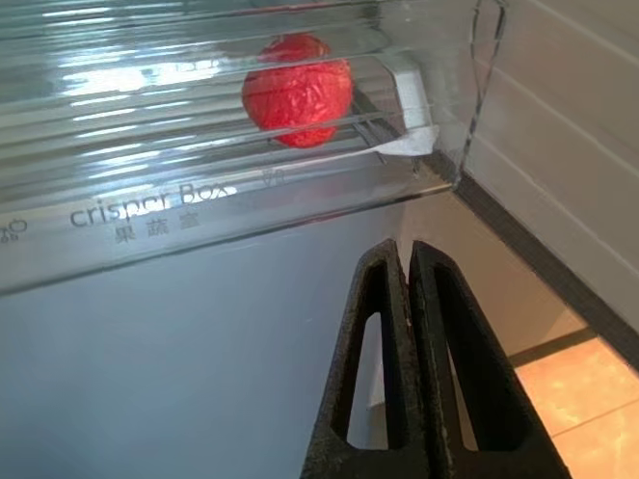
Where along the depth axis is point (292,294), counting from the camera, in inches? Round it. Roughly 29 in.
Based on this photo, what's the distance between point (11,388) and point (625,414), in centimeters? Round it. approx 120 cm
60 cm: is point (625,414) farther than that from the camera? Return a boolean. True
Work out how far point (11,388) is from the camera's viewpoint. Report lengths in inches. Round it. Somewhere near 26 in.
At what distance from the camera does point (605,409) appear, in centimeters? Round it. Somewhere near 130 cm.
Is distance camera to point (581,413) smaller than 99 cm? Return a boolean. False
